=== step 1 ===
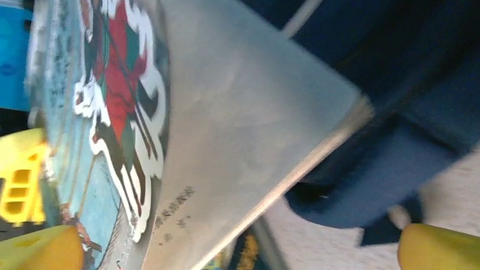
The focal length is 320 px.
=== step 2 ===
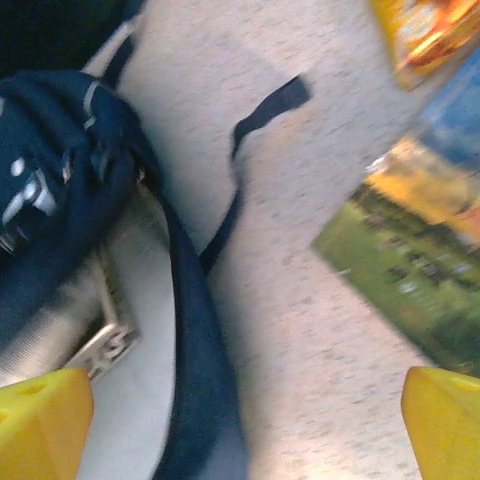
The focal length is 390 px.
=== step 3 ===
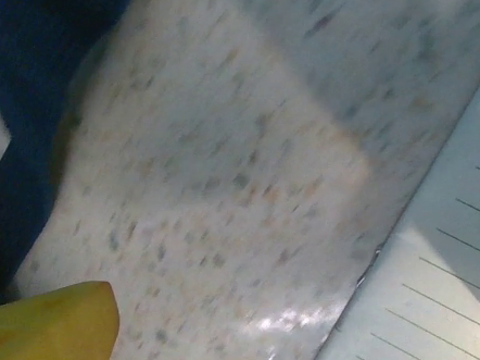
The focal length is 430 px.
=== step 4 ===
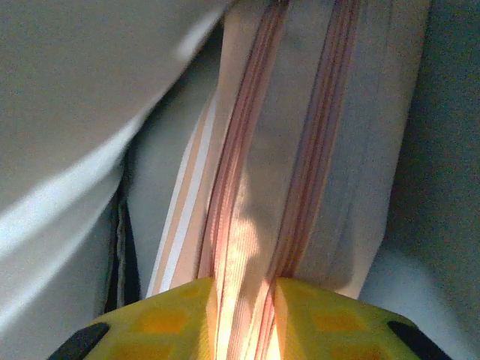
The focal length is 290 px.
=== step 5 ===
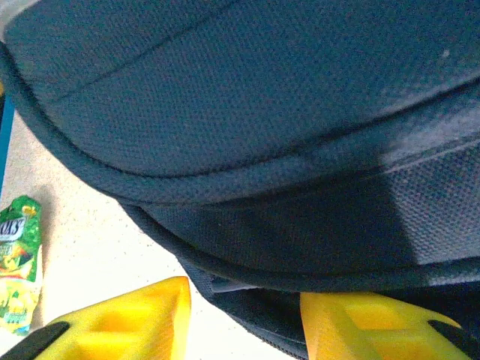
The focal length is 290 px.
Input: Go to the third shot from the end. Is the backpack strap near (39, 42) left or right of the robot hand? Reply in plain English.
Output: It's left for the backpack strap near (39, 42).
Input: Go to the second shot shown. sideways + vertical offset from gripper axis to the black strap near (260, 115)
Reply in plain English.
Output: Approximately 0.5 inches to the right and 1.0 inches up.
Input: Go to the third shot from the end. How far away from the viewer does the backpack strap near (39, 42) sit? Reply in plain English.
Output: Close to 4.0 inches.
